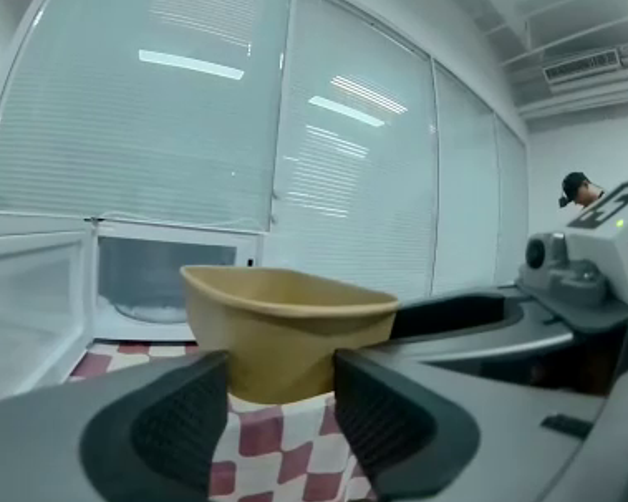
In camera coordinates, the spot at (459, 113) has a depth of one hundred fifty-one centimetres.
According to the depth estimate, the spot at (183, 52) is sixty-five centimetres from the camera.
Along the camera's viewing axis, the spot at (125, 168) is sixty-one centimetres out.
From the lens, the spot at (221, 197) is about seventy-nine centimetres away.
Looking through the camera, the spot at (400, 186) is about one hundred twenty-two centimetres away.
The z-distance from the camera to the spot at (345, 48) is one hundred centimetres.
